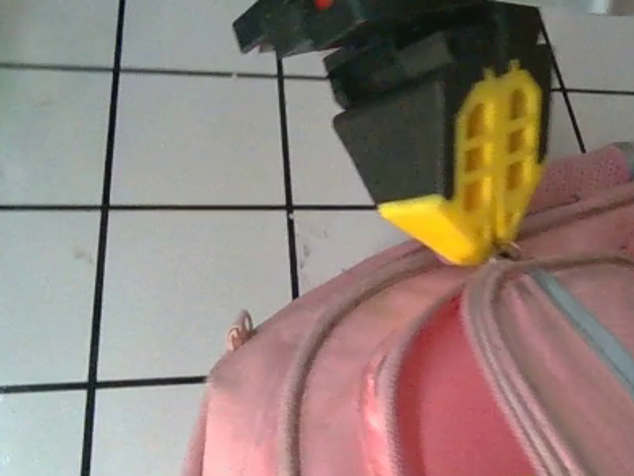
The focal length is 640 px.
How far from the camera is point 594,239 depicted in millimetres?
274

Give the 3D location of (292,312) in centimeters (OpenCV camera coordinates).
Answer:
(-0.9, 2.8, 24.0)

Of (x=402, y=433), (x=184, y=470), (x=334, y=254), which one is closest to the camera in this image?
(x=402, y=433)

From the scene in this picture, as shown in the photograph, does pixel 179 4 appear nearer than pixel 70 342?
No

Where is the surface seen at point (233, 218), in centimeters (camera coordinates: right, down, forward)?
(-4.6, -1.0, 36.2)

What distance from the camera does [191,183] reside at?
1.217 feet

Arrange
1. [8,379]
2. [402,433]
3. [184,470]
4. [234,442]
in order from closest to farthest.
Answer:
[402,433], [234,442], [184,470], [8,379]

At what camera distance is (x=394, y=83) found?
19.9cm

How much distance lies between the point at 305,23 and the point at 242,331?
11.9 cm

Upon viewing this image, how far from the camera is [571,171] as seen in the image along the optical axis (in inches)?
12.25

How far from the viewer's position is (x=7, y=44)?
406mm

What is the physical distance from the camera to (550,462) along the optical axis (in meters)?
0.17

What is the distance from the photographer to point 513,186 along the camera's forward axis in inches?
8.46

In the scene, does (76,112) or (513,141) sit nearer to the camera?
(513,141)

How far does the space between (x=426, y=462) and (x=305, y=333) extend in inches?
2.50

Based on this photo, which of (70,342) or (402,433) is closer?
(402,433)

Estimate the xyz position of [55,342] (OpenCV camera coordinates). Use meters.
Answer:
(-0.126, 0.051, 0.315)

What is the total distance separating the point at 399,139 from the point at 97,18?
0.988 feet

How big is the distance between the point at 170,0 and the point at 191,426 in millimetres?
286

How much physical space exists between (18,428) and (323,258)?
17.0cm

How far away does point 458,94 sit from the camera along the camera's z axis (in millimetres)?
185

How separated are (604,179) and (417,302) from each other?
14.4 centimetres

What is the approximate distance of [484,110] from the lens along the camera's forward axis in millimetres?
194
